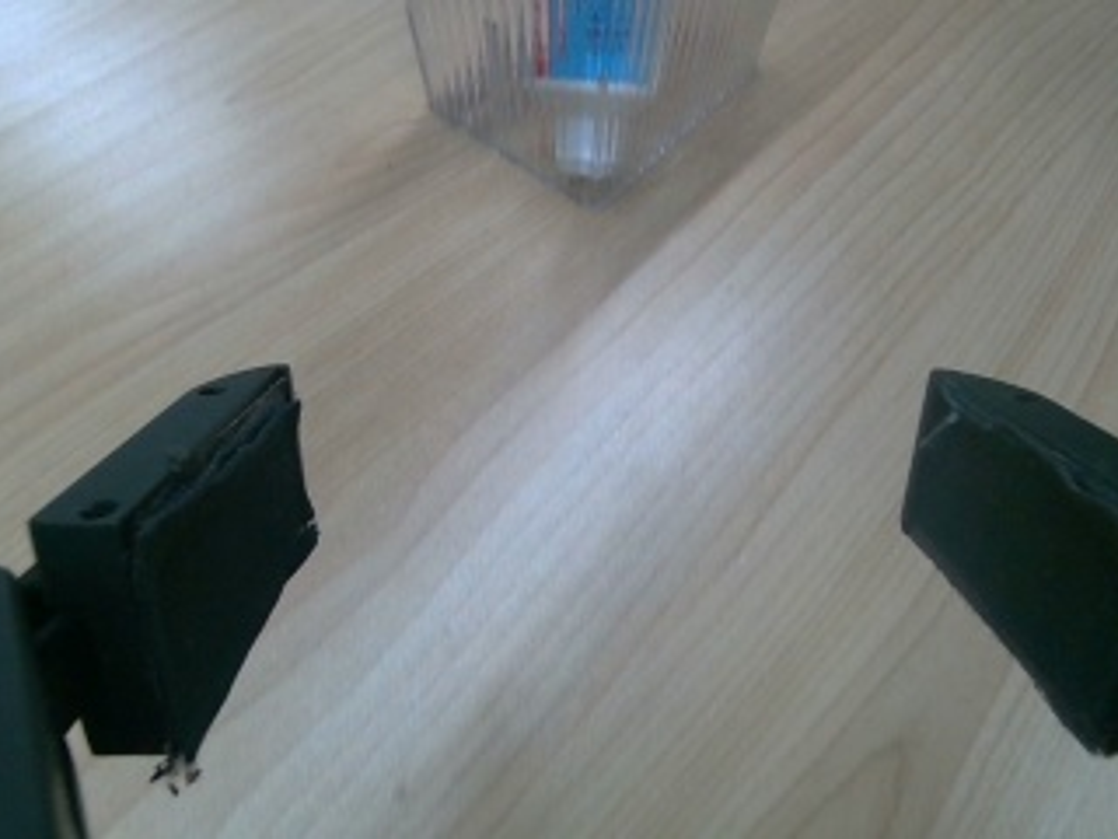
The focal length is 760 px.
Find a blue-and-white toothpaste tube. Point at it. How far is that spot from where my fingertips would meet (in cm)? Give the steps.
Where the fingertips would meet: at (626, 433), depth ≈ 11.2 cm
Blue-and-white toothpaste tube: at (599, 103), depth ≈ 21.9 cm
Forward = object depth - fingertip depth = 21.9 - 11.2 = 10.7 cm
Right of the fingertips ≈ 0.2 cm
Down from the fingertips ≈ -9.3 cm
Straight-line distance = √(forward² + right² + down²) = √(10.7² + 0.2² + (-9.3)²) = 14.2 cm
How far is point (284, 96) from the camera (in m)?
0.274
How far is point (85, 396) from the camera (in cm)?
21.4
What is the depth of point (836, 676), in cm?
17.9
